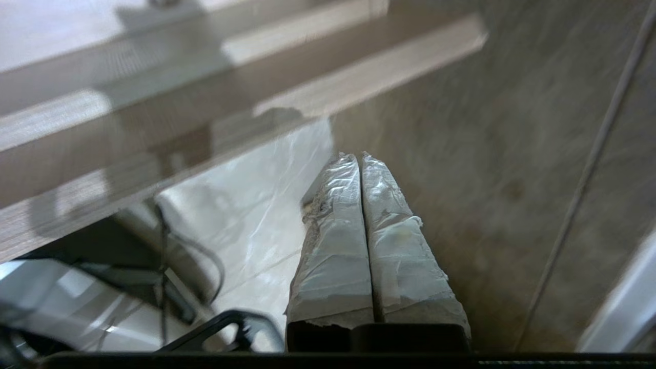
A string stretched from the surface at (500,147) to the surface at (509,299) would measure 0.245 m.
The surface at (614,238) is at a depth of 0.308 m.
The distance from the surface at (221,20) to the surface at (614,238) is 0.417 m.
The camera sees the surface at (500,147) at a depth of 0.379 m.
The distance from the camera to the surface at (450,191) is 0.495 m.
